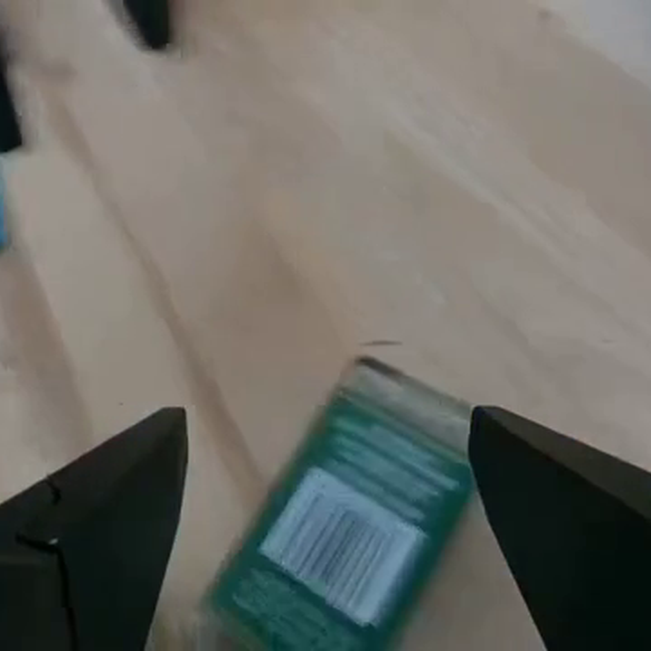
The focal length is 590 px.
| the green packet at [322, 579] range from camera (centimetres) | 13 |
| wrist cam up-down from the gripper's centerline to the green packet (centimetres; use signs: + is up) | -4 |
